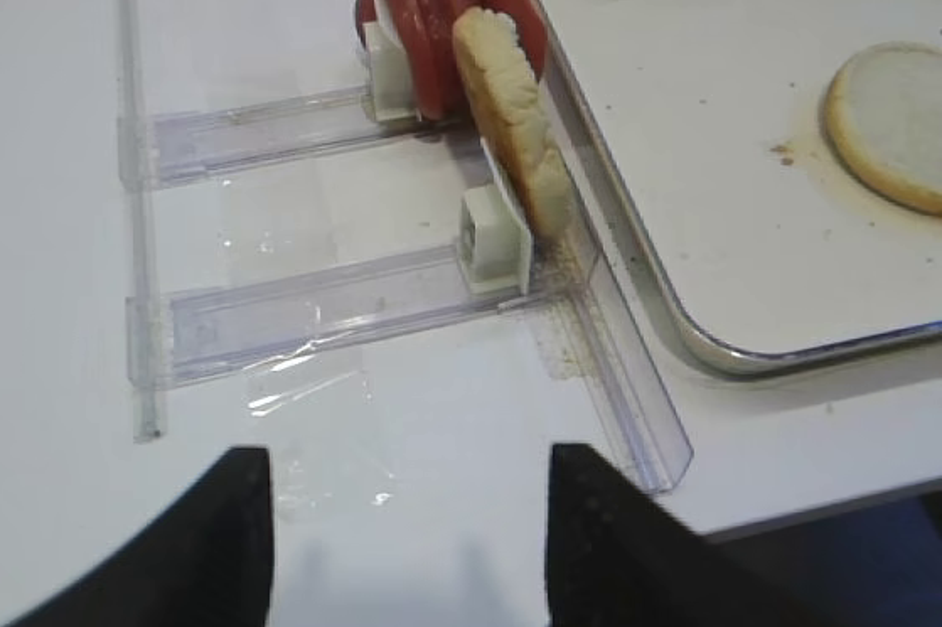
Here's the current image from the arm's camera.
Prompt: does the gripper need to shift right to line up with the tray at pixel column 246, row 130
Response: No.

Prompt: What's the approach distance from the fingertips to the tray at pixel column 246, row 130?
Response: Approx. 28.4 cm.

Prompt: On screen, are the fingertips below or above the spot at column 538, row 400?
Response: Below.

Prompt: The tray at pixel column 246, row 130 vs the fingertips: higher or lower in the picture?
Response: Higher.

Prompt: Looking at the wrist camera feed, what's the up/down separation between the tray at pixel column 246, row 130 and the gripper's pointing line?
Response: 0.9 cm up.

